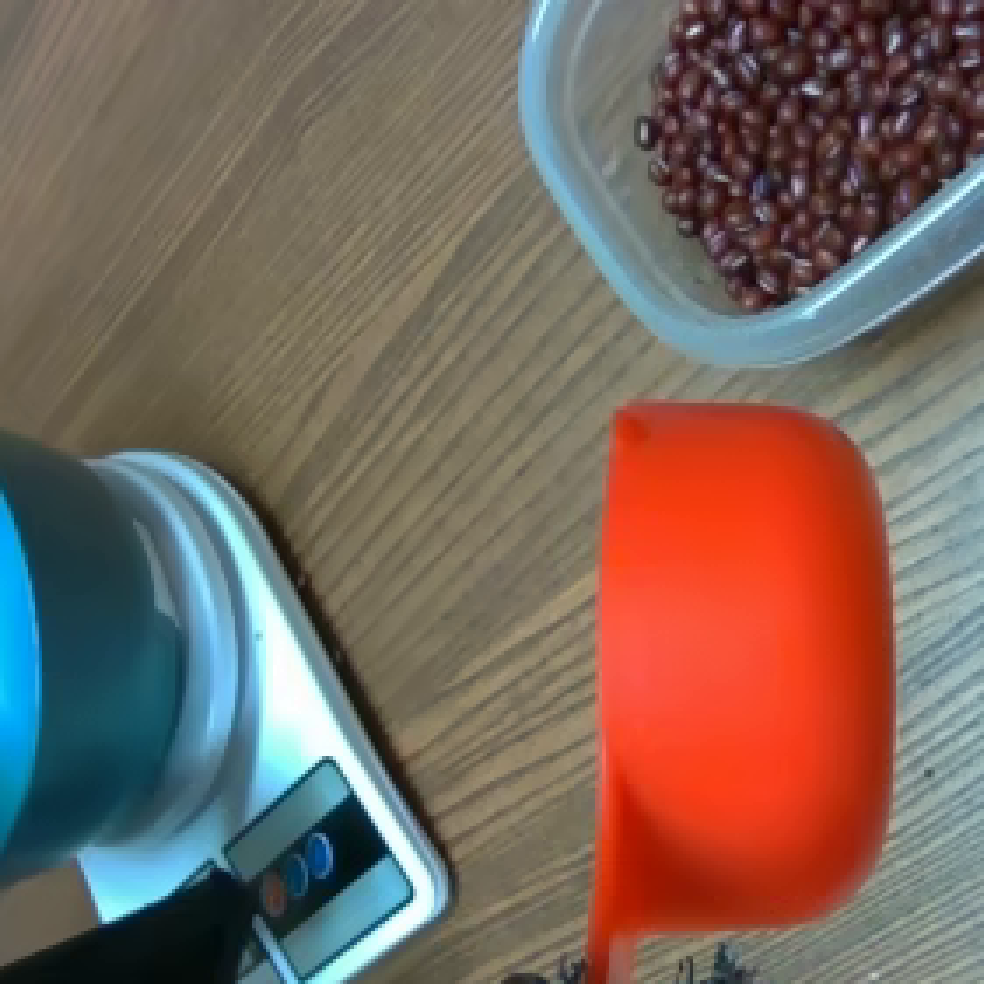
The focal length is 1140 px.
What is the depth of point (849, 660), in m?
0.09
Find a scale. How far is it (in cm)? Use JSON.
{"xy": [274, 807], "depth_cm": 38.8}
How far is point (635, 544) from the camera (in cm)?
9.4
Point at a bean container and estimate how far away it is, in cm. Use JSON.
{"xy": [695, 316], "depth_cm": 24.6}
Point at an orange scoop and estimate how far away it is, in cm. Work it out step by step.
Position in the image: (747, 562)
Edge pixels: (601, 804), (884, 816)
Span in the image = √((884 − 601)² + (816 − 804)²) = 283 px
Physical span ≈ 2.4 cm
Depth = focal length × physical span ÷ span in the image = 1140 × 2.4 ÷ 283 = 9.7 cm
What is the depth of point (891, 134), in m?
0.25
